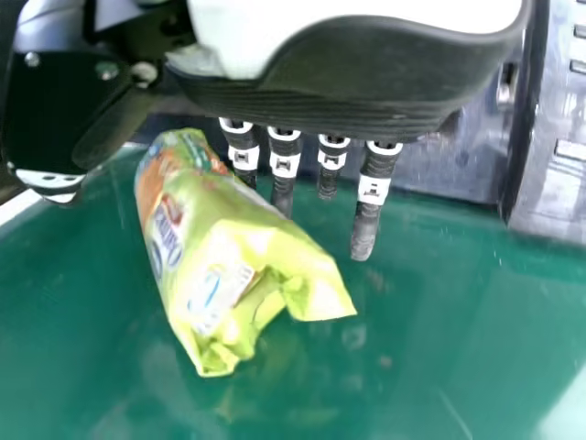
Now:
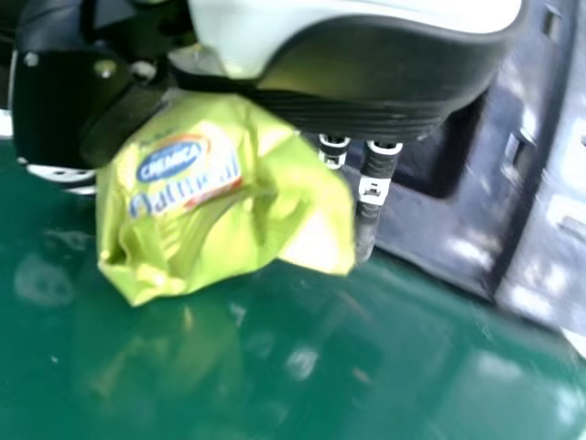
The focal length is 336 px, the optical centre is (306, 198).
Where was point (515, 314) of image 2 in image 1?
[528, 236]
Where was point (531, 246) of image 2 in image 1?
[533, 176]
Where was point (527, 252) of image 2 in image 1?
[531, 183]
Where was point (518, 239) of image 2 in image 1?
[520, 171]
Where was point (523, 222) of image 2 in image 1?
[522, 153]
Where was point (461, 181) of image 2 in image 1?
[458, 118]
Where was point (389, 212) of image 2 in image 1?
[399, 160]
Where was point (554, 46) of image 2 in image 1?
out of view
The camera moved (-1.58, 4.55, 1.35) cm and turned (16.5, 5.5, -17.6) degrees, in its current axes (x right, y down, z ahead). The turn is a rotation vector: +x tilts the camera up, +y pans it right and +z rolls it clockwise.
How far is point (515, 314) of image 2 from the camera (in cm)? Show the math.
Match in image 1: (528, 236)
Lens distortion: too large to triangulate
Depth ≈ 15.0 cm
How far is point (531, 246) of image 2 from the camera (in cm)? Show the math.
Match in image 1: (533, 176)
Lens distortion: too large to triangulate
Depth ≈ 14.8 cm
